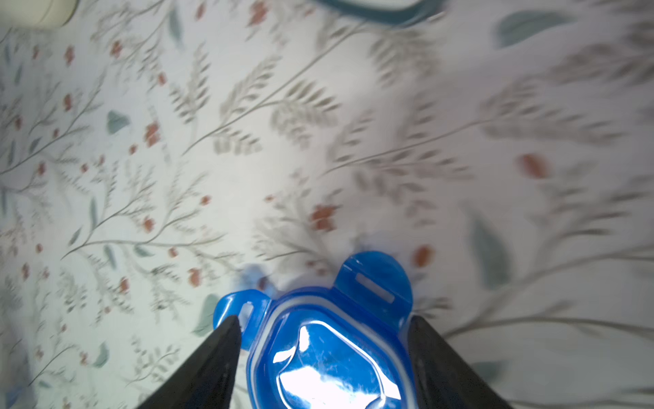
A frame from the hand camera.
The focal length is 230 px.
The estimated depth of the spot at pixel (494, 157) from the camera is 8.9 centimeters.
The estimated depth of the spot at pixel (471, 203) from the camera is 9.2 centimeters.
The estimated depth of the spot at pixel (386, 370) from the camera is 9.9 centimeters.
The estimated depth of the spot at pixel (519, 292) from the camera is 8.6 centimeters.
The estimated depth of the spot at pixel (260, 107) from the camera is 13.0 centimeters.
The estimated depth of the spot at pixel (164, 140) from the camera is 16.1 centimeters.
